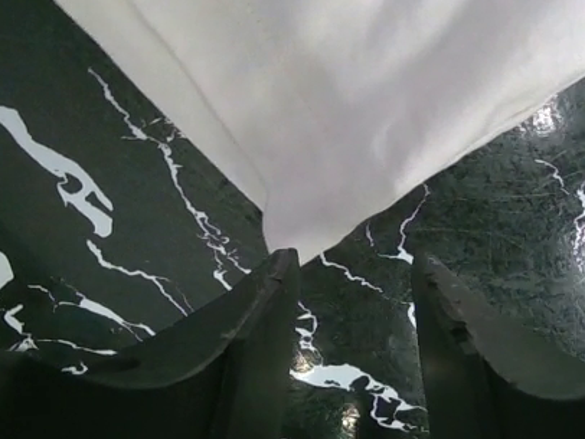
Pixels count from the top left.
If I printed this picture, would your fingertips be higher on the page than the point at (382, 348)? yes
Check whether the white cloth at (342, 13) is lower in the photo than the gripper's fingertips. no
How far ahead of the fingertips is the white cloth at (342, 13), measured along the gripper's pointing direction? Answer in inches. 2.2
